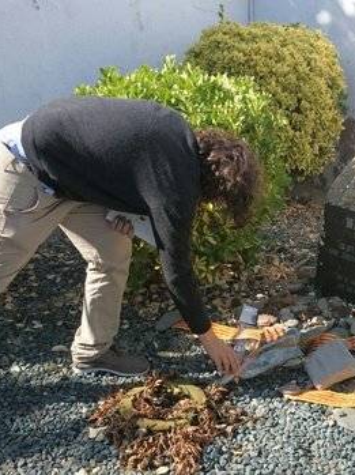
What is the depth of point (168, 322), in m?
4.379
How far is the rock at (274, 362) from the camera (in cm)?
384.6
